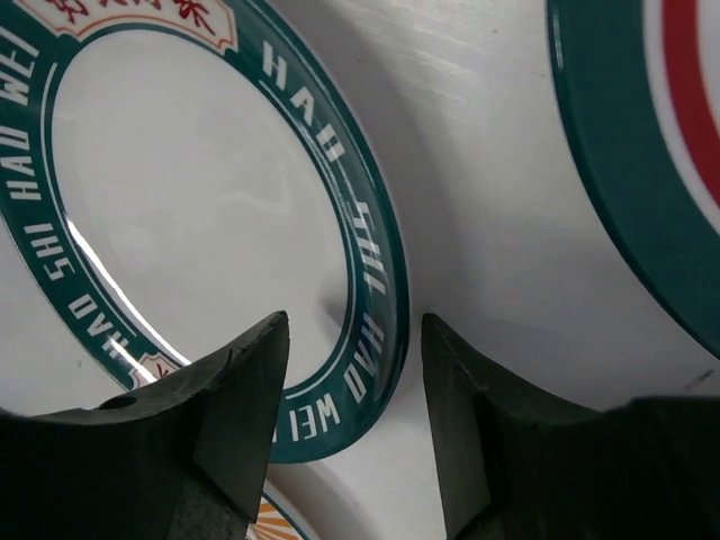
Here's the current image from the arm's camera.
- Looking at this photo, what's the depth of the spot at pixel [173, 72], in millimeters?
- 145 mm
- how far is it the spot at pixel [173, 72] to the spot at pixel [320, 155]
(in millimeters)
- 63 mm
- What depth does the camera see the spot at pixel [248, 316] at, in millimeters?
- 183 mm
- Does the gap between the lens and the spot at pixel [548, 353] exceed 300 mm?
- nope
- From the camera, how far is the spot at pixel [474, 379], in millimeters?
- 88 mm
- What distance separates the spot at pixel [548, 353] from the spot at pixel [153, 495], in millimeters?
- 107 mm
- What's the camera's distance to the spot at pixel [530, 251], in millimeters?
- 118 mm
